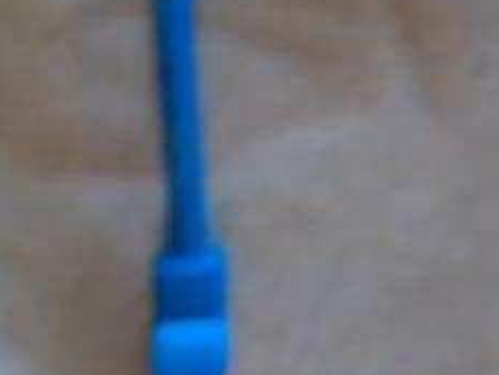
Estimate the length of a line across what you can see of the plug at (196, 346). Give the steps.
True size ≈ 1.4 cm
Opposite edges: (152, 346), (228, 346)
Size in the image = 228 − 152 = 76 px
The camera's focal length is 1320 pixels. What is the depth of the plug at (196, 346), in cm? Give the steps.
Distance from the camera = focal length × true size ÷ size in the image = 1320 × 1.4 ÷ 76 = 24.3 cm
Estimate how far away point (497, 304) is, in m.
0.245
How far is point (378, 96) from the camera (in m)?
0.230
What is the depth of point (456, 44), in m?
0.227
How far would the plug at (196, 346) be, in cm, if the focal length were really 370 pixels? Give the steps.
Distance from the camera = focal length × true size ÷ size in the image = 370 × 1.4 ÷ 76 = 6.8 cm
